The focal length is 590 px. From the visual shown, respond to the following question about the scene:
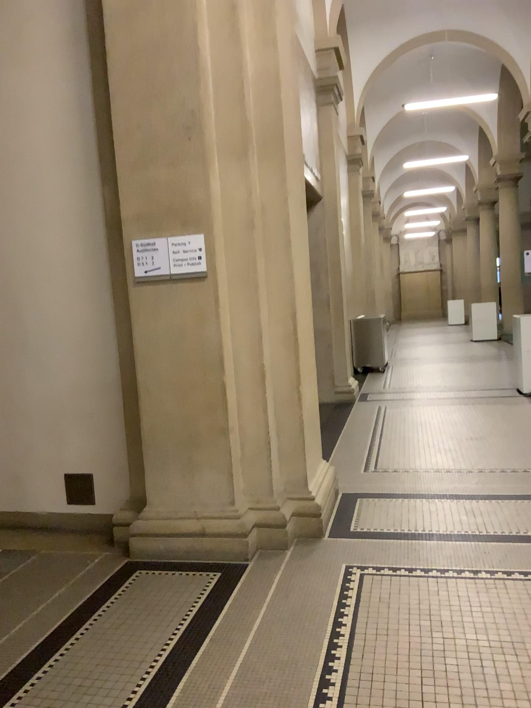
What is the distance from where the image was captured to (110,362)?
379 cm

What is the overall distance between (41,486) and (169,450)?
116 cm

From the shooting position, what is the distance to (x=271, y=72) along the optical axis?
11.3ft

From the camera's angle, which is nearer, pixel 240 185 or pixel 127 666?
pixel 127 666

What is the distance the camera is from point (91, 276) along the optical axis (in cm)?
376

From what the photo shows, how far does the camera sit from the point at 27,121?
3727mm

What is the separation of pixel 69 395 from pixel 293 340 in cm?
151

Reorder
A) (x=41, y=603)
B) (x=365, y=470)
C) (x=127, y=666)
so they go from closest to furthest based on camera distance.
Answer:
(x=127, y=666) < (x=41, y=603) < (x=365, y=470)

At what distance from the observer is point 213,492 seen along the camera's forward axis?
3426 mm

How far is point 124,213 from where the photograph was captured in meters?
3.34

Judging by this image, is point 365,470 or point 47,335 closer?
point 47,335

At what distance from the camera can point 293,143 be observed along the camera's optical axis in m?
3.48

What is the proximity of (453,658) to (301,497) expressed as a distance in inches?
58.7

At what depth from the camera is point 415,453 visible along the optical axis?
498cm

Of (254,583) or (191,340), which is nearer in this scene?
(254,583)

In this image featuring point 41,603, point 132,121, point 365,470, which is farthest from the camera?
point 365,470

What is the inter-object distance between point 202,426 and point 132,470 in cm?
70

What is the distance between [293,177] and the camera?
3484mm

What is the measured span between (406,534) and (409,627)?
3.26 feet

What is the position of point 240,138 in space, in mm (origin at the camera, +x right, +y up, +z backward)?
(-146, 1199, -3328)

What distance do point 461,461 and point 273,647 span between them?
272cm

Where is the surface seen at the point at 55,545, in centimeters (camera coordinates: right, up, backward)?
(-134, -122, -375)

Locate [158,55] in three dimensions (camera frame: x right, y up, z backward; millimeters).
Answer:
(-588, 1600, -3199)
